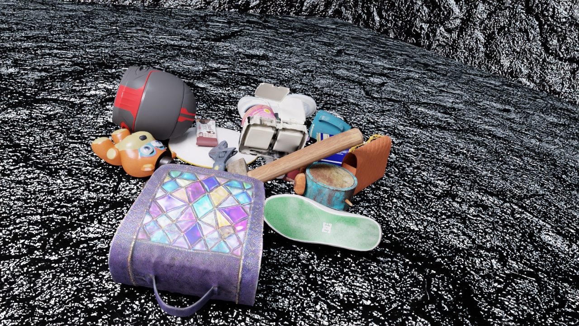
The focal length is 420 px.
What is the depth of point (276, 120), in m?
0.87
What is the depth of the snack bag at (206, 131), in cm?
106.8
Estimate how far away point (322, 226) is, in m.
0.76
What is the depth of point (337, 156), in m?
1.08
